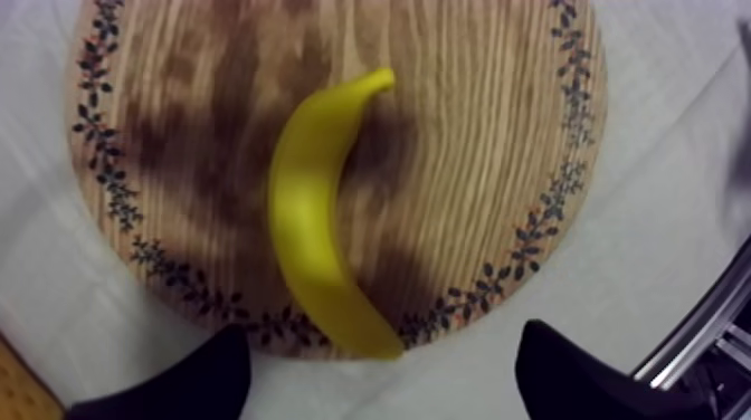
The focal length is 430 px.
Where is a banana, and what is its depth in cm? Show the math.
Pixel: (307, 223)
Edges: (329, 89), (337, 346)
Size in the image = √((337 - 329)² + (346 - 89)²) = 257 px
Actual size ≈ 13.6 cm
Depth = focal length · actual size / size in the image = 430 · 13.6 / 257 = 22.8 cm
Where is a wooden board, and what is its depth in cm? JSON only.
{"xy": [481, 134], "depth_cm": 24.0}
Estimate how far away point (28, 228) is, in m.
0.227
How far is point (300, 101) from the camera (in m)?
0.229
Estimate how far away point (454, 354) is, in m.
0.268
